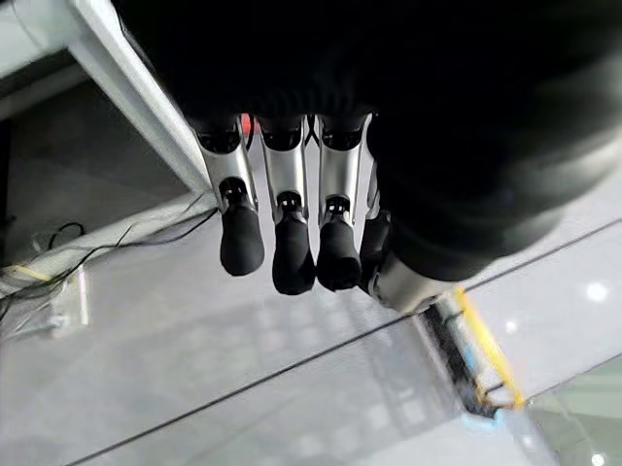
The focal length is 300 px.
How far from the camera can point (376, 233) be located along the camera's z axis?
12.0 centimetres

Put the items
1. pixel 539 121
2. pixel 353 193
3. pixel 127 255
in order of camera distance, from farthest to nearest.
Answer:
1. pixel 127 255
2. pixel 353 193
3. pixel 539 121

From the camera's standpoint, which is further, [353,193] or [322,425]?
[322,425]

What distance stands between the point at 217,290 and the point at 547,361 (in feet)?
2.058

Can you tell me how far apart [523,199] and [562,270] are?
674 mm

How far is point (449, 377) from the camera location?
0.531 metres

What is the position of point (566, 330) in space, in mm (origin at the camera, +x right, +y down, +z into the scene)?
(436, 141, 535)

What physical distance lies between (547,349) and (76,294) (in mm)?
943

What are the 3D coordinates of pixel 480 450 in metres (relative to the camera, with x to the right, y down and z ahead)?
(0.260, 0.321, 0.486)

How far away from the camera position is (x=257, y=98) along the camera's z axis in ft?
0.210

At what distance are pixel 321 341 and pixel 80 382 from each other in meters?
0.485

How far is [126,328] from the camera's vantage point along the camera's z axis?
2.080ft

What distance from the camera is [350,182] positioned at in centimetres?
13.0

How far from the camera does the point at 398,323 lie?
1.895 ft

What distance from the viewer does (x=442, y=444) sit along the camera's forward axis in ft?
1.630

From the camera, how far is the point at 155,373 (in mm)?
592

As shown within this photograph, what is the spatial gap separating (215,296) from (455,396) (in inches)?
19.28

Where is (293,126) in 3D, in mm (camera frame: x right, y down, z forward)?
(-9, -45, 111)

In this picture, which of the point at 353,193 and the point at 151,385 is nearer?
the point at 353,193

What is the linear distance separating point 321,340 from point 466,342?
0.826 feet

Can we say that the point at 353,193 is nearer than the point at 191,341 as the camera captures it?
Yes

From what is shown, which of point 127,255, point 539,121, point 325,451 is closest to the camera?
point 539,121

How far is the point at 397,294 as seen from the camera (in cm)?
10.2
